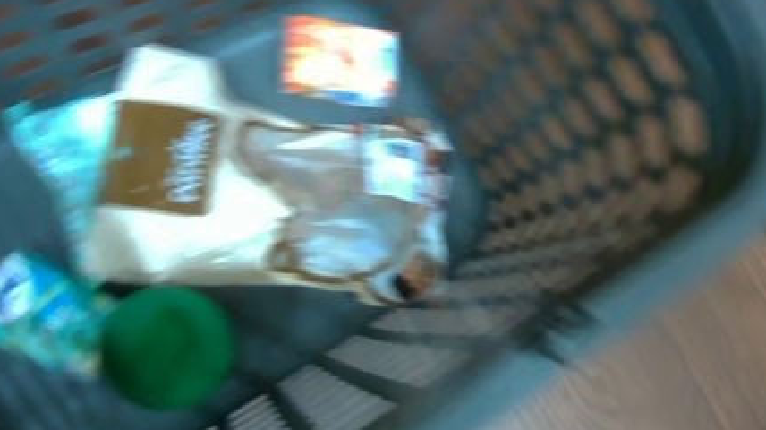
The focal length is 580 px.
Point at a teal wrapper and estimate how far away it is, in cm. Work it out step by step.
Position in the image: (38, 314)
Edges: (26, 355), (63, 273)
Apparent span = sqrt((63 - 26)^2 + (355 - 273)^2) = 90 px
Actual span: about 5.1 cm
Depth = focal length * actual span / apparent span = 580 * 5.1 / 90 = 32.9 cm
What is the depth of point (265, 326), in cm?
40.0
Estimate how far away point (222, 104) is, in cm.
36.5
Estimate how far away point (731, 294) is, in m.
0.583
